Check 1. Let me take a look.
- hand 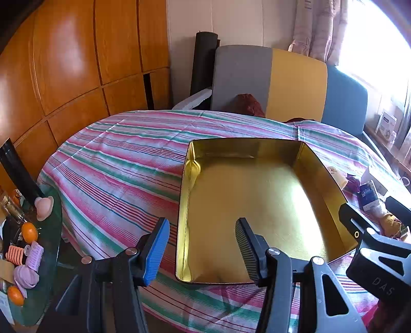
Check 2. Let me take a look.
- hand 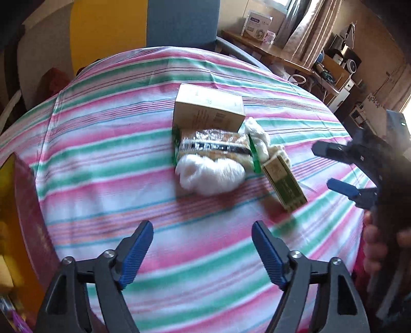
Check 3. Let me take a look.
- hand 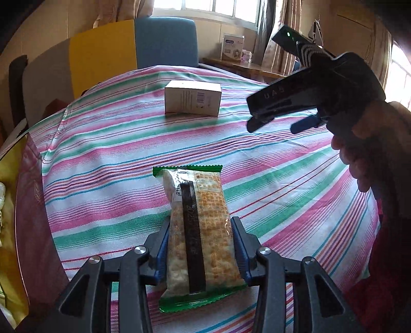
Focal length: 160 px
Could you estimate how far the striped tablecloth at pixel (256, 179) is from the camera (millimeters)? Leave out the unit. 170
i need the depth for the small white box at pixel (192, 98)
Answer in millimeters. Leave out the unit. 246
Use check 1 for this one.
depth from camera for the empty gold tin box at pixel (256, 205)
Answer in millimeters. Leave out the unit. 263
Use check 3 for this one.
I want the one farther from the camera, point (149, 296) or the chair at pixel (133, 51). chair at pixel (133, 51)
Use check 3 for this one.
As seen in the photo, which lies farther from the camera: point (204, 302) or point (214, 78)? point (214, 78)
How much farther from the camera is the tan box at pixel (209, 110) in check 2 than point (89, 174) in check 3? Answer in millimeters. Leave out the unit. 46
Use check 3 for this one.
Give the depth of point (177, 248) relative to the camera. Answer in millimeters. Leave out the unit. 84
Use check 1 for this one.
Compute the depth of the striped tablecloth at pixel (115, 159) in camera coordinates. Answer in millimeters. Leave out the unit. 391
